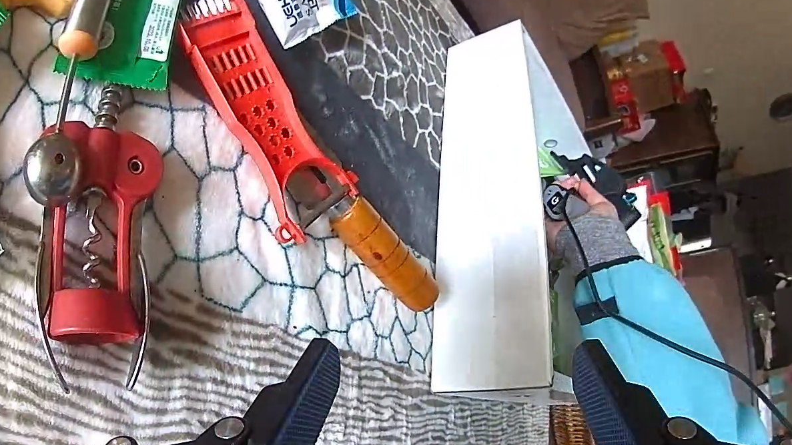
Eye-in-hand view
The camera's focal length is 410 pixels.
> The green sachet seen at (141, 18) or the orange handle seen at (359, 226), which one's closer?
green sachet
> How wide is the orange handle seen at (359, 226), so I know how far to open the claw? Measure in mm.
27
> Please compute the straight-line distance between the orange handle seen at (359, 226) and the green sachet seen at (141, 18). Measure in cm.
17.5
